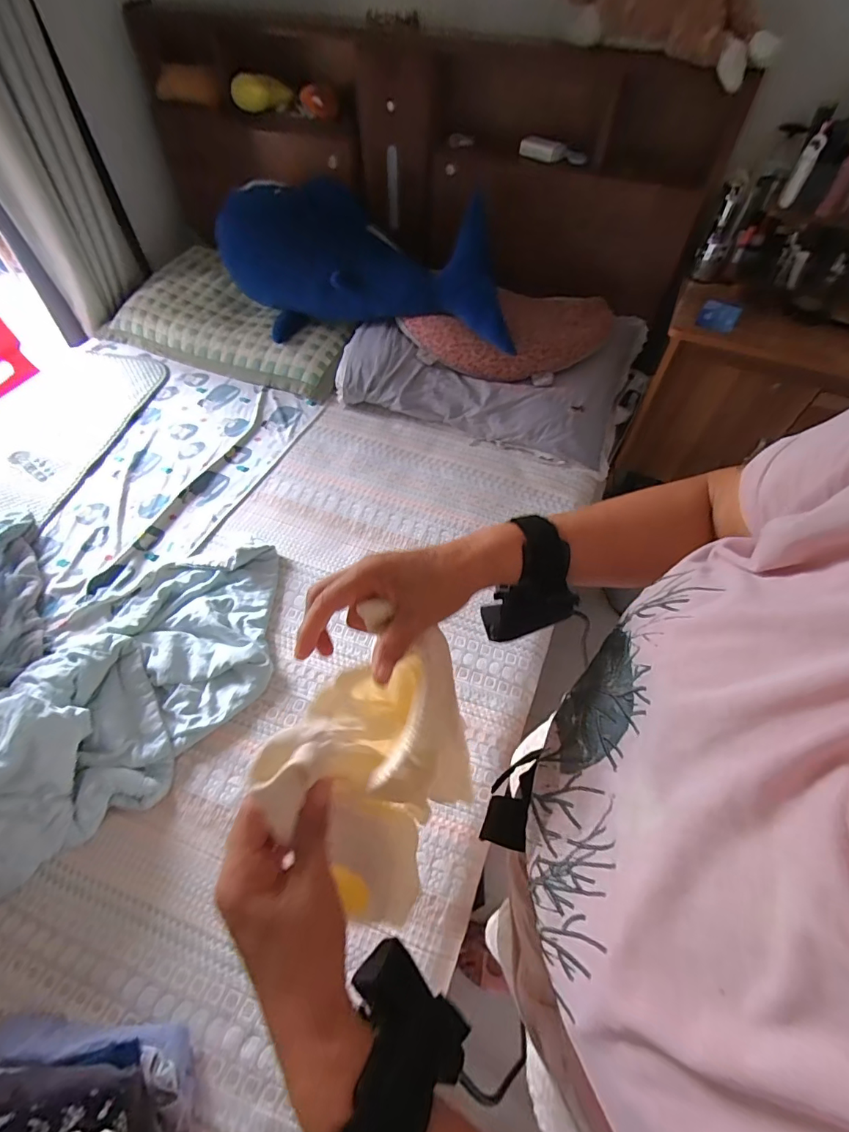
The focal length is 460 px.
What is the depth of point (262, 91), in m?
1.11
